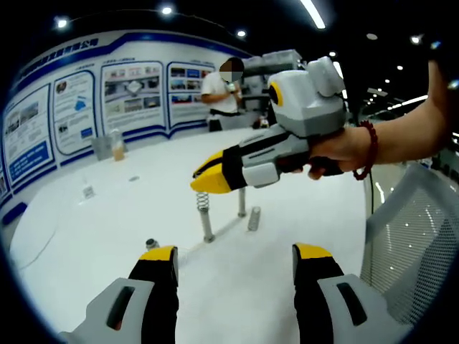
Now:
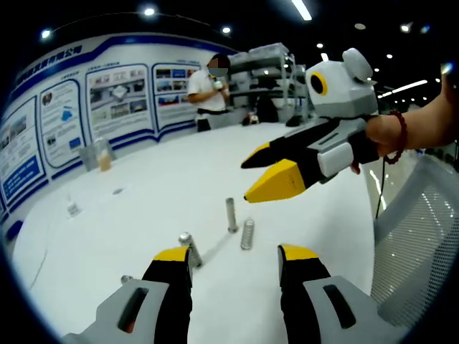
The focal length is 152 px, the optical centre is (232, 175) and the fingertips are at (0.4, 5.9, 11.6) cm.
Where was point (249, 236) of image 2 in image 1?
[255, 221]
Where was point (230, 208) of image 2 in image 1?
[241, 196]
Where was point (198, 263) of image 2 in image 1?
[210, 237]
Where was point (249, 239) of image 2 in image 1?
[255, 224]
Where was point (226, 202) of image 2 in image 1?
[239, 190]
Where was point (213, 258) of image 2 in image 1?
[223, 237]
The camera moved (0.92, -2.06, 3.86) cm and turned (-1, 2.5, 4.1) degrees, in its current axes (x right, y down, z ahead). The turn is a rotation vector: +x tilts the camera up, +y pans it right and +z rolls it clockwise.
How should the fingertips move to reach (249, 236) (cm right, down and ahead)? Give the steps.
Same point in image 1: (255, 221)
Lens distortion: too large to triangulate
Depth by eye ≈ 20.4 cm
Right of the camera ≈ 2.4 cm
Down from the camera ≈ 8.7 cm
Offset = (right, down, depth) − fingertips = (2.4, 8.7, 20.4) − (0.4, 5.9, 11.6) = (2.0, 2.8, 8.8) cm
Would the fingertips close on that exact spot? no
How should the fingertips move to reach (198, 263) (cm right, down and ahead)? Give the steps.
Same point in image 1: (210, 237)
Lens distortion: too large to triangulate
Depth by eye ≈ 16.7 cm
Right of the camera ≈ -4.4 cm
Down from the camera ≈ 11.2 cm
Offset = (right, down, depth) − fingertips = (-4.4, 11.2, 16.7) − (0.4, 5.9, 11.6) = (-4.8, 5.3, 5.1) cm
Would the fingertips close on that exact spot? no
